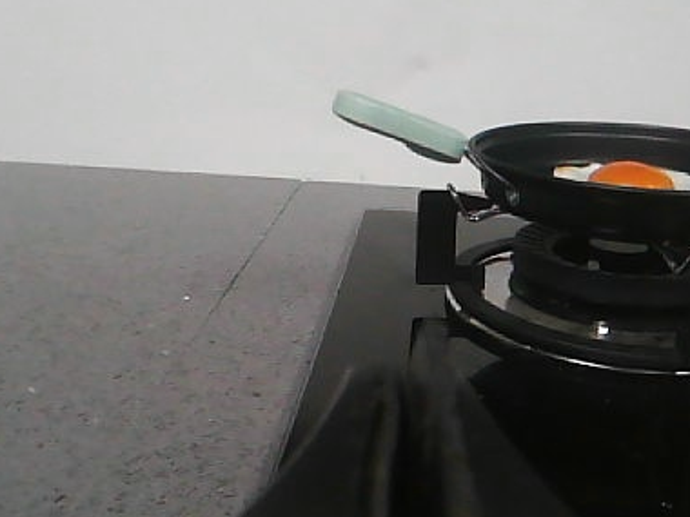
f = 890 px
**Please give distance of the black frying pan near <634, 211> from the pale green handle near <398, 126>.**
10.6 cm

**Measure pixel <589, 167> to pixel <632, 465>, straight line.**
19.4 cm

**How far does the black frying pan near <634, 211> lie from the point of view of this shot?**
36.7 cm

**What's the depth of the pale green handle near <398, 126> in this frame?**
37.8 cm

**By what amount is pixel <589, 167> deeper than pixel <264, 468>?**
14.6 cm

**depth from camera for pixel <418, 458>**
10.6 cm

